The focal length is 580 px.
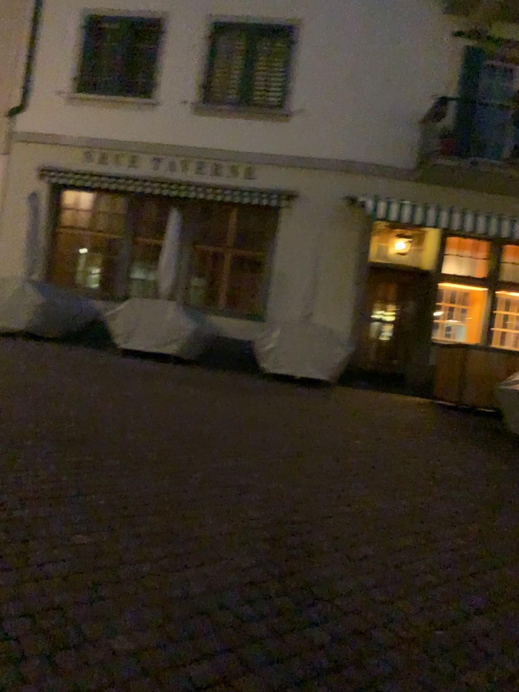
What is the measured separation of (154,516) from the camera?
3.06 m

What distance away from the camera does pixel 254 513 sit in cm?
331

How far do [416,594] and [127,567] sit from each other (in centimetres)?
131

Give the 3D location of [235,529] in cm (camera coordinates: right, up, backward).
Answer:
(-12, -101, -305)

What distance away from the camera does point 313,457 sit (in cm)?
468

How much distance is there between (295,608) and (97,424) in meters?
2.64

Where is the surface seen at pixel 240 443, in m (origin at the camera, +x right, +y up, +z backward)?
(-0.15, -0.87, -4.77)

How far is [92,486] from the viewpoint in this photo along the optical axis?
3.33 metres

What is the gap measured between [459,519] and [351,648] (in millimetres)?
1838

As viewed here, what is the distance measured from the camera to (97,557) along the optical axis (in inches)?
100

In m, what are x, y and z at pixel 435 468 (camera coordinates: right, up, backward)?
(1.49, -1.09, -4.86)

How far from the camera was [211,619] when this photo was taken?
2.21 metres

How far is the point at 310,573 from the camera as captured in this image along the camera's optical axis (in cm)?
270

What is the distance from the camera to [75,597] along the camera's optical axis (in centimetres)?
221

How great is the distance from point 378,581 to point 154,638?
3.79 feet

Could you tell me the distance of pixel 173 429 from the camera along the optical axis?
4832 mm
